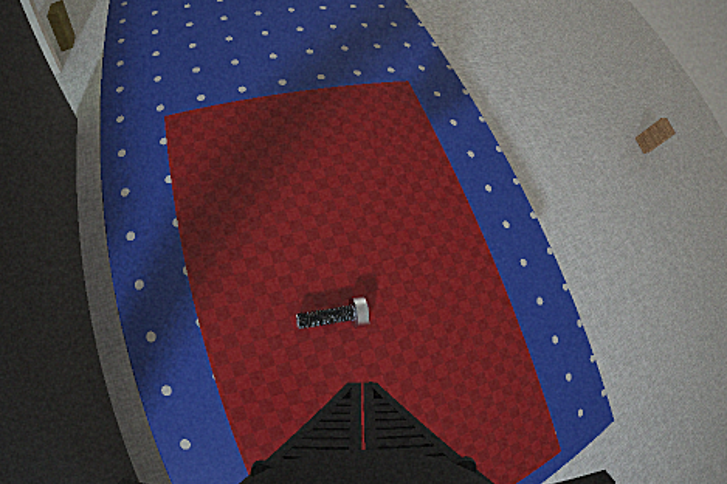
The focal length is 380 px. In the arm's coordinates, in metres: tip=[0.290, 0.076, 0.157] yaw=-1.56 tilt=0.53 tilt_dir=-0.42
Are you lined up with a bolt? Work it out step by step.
Bolt: at (337, 315)
Where the gripper would land: (303, 383)
Error right in the image ≈ 0.029 m
Error up in the image ≈ 0.063 m
Image right, in the arm's axes = (cos(yaw), sin(yaw)) = (cos(-1.56), sin(-1.56)) = (0.011, -1.000)
Image up, in the arm's axes = (-sin(yaw), cos(yaw)) = (1.000, 0.011)
Move = error right × image right + error up × image up = 0.029 × (0.011, -1.000) + 0.063 × (1.000, 0.011) = (0.063, -0.028) m
New position = tip + move = (0.290, 0.076) + (0.063, -0.028) = (0.353, 0.048) m
Length of the move = √(0.063² + (-0.028)²) = 0.069 m
Lined up (within 0.02 m)? 0.069 ≥ 0.02, so no
